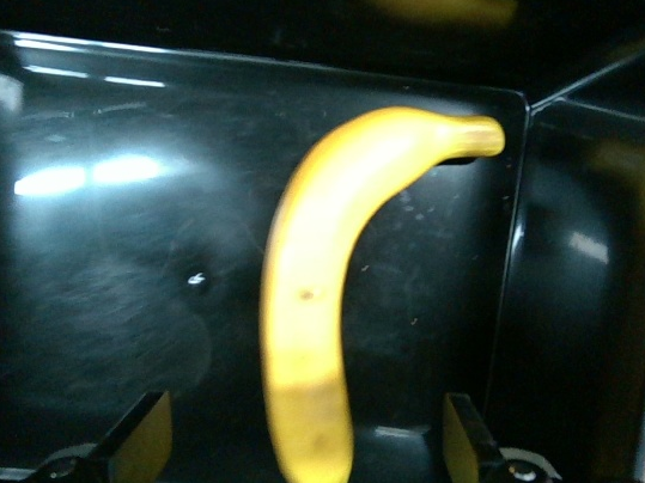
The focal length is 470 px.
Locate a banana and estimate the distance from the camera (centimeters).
(316, 311), 18.8 centimeters
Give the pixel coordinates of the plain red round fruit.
There isn't a plain red round fruit in this view.
